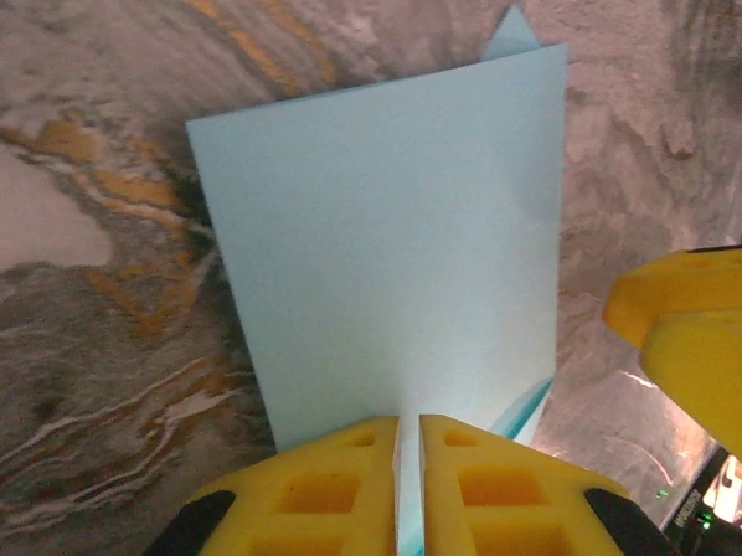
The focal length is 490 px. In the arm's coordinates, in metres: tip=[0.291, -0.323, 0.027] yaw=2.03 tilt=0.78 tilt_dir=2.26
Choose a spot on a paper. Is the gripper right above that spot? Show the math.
Paper: at (395, 258)
Going straight down, the gripper lands at: (367, 415)
Offset right in the picture ~ 0.003 m
Offset up in the picture ~ 0.034 m
Picture right, in the arm's axes = (cos(yaw), sin(yaw)) = (cos(2.03), sin(2.03)) = (-0.443, 0.896)
Picture up, in the arm's axes = (-sin(yaw), cos(yaw)) = (-0.896, -0.443)
Move = offset right * picture right + offset up * picture up = 0.003 * (-0.443, 0.896) + 0.034 * (-0.896, -0.443) = (-0.032, -0.012) m
New position = tip + move = (0.291, -0.323) + (-0.032, -0.012) = (0.259, -0.335) m
Length of the move = sqrt((-0.032)**2 + (-0.012)**2) = 0.034 m
Lined up (within 0.02 m)? 0.034 >= 0.02, so no
